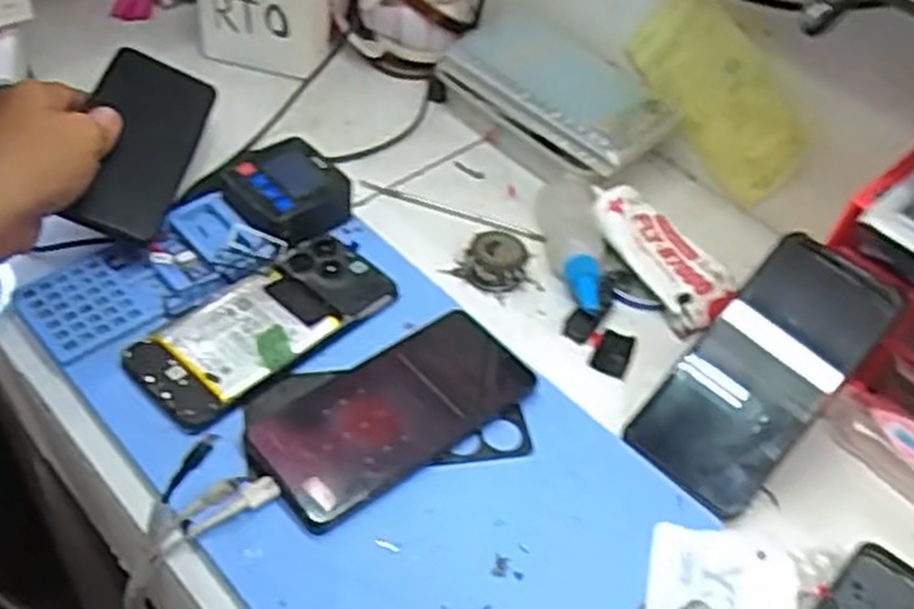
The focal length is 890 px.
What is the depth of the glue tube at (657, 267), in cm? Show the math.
Edge pixels: (597, 188), (705, 327)
Physical size ≈ 11.9 cm
Size in pixels = √((705 - 597)² + (327 - 188)²) = 176 px
Distance from the camera = focal length × physical size / size in pixels = 890 × 11.9 / 176 = 60.2 cm
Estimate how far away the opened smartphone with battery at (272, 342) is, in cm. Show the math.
Edge pixels: (151, 401), (363, 257)
Physical size ≈ 15.5 cm
Size in pixels = √((363 - 151)² + (401 - 257)²) = 256 px
Distance from the camera = focal length × physical size / size in pixels = 890 × 15.5 / 256 = 53.9 cm
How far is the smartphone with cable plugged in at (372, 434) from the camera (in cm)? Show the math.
Edge pixels: (272, 481), (498, 340)
Physical size ≈ 15.1 cm
Size in pixels = √((498 - 272)² + (481 - 340)²) = 266 px
Distance from the camera = focal length × physical size / size in pixels = 890 × 15.1 / 266 = 50.5 cm
